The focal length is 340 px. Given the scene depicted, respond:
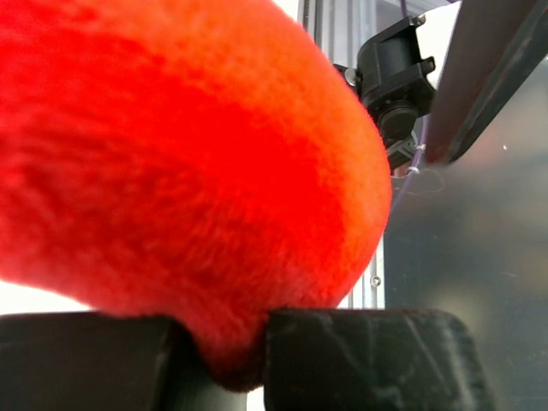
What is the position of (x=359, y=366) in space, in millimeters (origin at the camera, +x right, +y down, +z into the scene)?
(7, 14, 30)

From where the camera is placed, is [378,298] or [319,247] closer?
[319,247]

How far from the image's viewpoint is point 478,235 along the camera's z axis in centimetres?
46.0

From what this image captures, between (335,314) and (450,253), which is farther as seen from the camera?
(450,253)

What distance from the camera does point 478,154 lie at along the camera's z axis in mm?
507

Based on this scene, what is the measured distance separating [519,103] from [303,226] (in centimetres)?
69.2

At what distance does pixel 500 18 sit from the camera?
0.07m

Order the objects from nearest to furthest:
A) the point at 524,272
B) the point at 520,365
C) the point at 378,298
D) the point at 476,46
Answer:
1. the point at 476,46
2. the point at 378,298
3. the point at 520,365
4. the point at 524,272

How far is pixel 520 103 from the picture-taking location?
58.0 centimetres

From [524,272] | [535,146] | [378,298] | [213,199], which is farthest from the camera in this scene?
[535,146]

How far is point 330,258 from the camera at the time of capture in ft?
0.22

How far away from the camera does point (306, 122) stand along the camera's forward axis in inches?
2.45

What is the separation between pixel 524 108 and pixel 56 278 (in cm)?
73.2

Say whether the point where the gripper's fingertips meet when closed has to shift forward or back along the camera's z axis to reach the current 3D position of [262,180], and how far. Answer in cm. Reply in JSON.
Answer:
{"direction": "back", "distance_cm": 9.1}

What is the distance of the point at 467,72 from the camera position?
7.8cm

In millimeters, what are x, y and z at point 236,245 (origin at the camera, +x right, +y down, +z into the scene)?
(-7, 6, 57)

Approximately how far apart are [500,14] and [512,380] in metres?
0.49

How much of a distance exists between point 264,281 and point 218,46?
4.0 centimetres

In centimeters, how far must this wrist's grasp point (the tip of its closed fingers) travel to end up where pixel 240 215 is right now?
9.4

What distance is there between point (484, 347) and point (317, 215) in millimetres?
458

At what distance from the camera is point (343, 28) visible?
0.48 metres

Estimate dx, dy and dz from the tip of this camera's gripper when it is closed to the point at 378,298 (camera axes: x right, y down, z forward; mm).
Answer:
(121, 84, 230)

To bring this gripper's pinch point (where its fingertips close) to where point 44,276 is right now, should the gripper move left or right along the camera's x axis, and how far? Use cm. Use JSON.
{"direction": "left", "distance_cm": 2.8}

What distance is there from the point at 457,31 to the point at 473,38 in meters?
0.01

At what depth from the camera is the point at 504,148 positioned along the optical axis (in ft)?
1.75

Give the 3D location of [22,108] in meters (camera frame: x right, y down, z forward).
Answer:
(-0.034, -0.014, 0.045)
